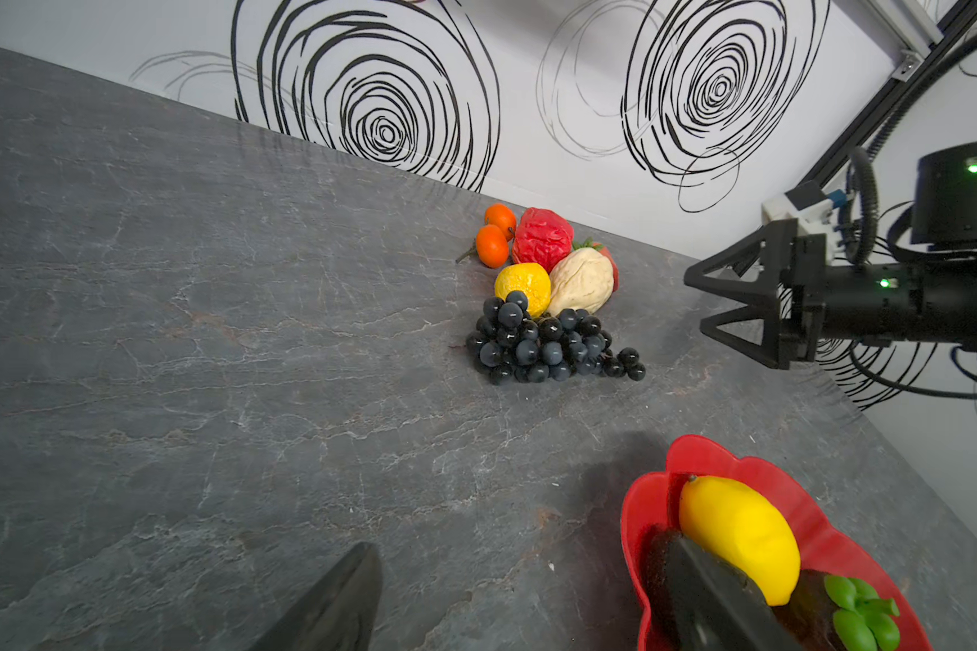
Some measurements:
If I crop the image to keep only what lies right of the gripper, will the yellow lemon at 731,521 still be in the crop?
Yes.
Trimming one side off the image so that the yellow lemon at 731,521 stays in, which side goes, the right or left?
Left.
